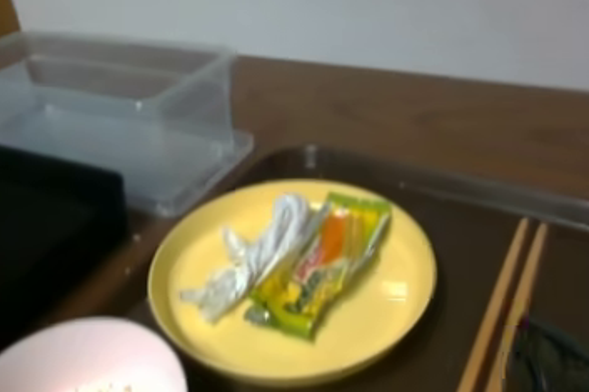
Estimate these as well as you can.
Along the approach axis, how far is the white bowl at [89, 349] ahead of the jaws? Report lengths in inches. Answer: approximately 6.2 in
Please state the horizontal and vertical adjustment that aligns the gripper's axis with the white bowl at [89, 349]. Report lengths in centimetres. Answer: left: 7.9 cm, down: 14.3 cm
